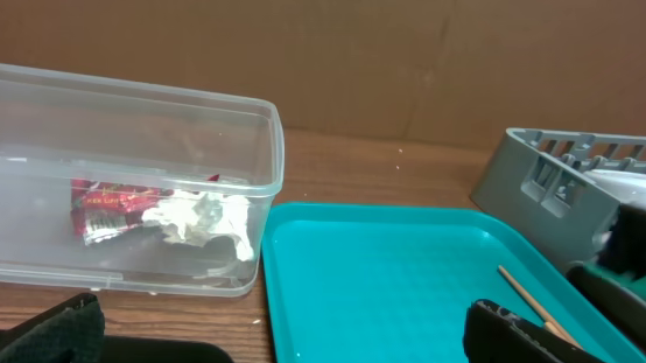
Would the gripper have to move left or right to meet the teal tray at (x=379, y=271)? Right
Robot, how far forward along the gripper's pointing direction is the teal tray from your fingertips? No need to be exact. 217 mm
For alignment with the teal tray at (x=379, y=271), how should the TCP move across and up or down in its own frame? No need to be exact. Right: 90 mm, down: 165 mm
